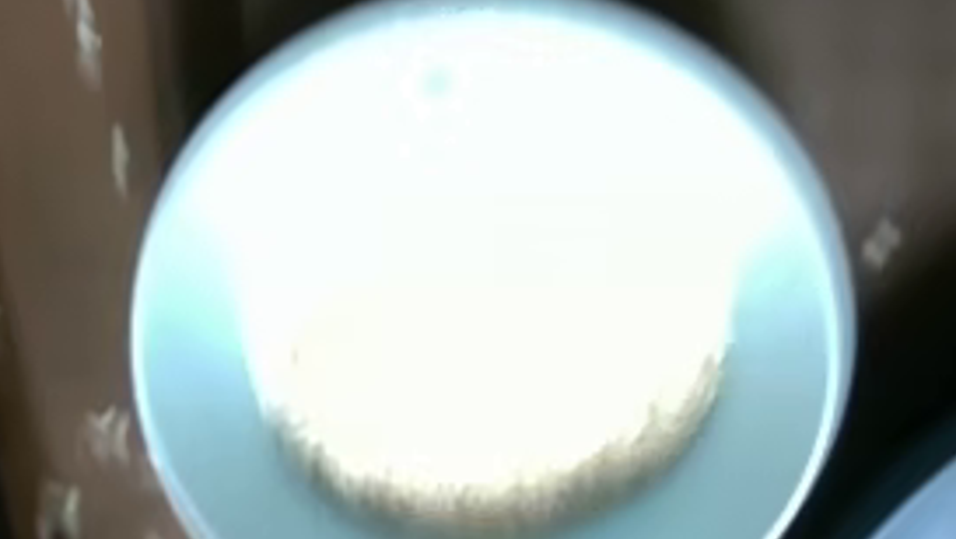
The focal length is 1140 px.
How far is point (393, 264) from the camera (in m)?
0.222
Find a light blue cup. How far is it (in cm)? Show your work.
Location: (502, 61)
Endpoints: (134, 332), (852, 332)
Size in pixels = 852 - 134 = 718 px
True size ≈ 12.1 cm
Depth = focal length * true size / size in pixels = 1140 * 12.1 / 718 = 19.2 cm
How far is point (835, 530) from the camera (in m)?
0.251
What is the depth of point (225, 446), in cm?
21.0
